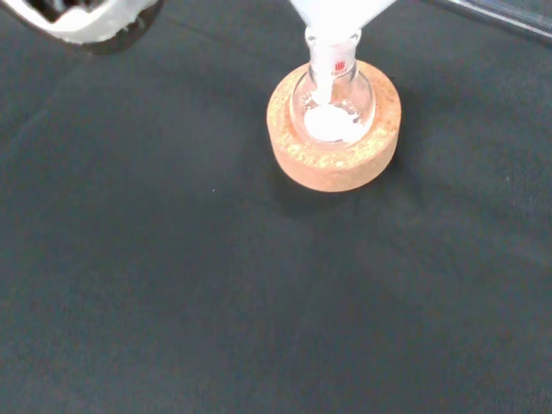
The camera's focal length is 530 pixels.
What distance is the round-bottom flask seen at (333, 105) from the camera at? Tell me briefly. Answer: About 29 centimeters.
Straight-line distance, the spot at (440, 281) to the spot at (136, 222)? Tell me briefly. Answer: Around 18 centimeters, point to point.
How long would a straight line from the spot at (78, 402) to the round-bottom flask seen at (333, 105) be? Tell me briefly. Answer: 21 centimeters or so.
